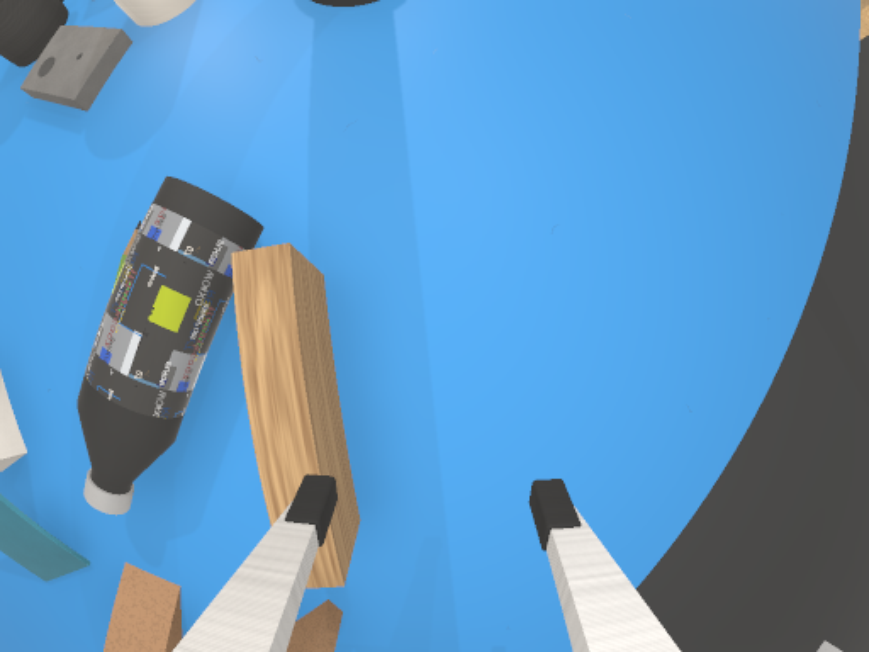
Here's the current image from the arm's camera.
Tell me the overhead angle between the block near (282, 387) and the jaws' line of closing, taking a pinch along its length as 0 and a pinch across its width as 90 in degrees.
81
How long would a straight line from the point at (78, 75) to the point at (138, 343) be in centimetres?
23.9
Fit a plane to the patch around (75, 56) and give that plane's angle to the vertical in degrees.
89
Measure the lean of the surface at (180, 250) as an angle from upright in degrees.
67
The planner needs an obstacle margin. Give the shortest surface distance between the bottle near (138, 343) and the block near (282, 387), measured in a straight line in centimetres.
1.3
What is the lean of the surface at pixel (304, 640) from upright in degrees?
0
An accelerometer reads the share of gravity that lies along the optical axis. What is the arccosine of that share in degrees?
5
